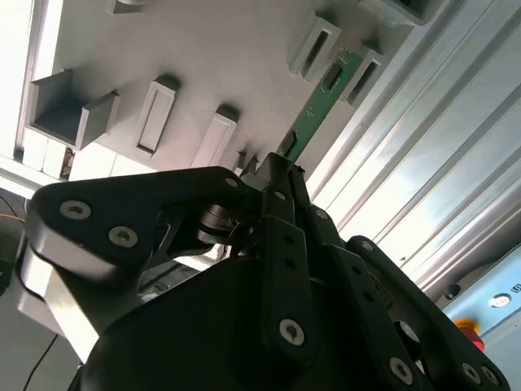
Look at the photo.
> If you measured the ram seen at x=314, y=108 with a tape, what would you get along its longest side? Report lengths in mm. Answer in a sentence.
The longest visible dimension of the ram seen at x=314, y=108 is 60 mm.
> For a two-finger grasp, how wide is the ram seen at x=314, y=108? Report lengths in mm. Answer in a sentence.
A gripper closing on the ram seen at x=314, y=108 needs an opening of about 12 mm.
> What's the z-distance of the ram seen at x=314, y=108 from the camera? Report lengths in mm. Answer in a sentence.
From where the picture was taken, the ram seen at x=314, y=108 is about 162 mm away.
